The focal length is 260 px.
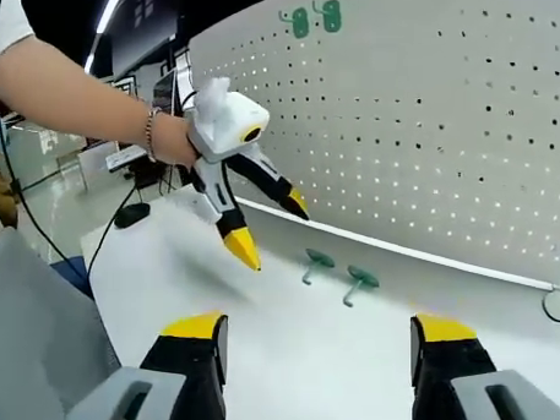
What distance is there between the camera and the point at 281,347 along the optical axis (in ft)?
0.766

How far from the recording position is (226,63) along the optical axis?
41.3 centimetres

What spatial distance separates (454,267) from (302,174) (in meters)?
0.262

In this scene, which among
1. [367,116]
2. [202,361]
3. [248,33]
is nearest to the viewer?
[202,361]

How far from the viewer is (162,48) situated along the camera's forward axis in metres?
0.605

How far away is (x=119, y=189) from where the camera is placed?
3.158 m

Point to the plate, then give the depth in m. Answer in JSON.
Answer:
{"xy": [458, 115], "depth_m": 0.207}

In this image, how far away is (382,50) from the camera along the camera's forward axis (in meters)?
0.232

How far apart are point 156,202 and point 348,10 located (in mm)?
610

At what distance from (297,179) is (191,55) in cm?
37.5

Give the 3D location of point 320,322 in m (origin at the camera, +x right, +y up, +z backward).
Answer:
(0.040, -0.120, -0.255)

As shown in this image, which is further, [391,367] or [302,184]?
[302,184]

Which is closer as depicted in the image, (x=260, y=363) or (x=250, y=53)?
(x=260, y=363)

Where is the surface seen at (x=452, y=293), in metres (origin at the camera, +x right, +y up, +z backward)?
(0.197, -0.102, -0.243)

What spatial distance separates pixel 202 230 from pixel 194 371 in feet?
1.364

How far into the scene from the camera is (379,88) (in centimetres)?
25.7

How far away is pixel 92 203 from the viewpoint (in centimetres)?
288.0

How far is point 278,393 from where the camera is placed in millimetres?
187
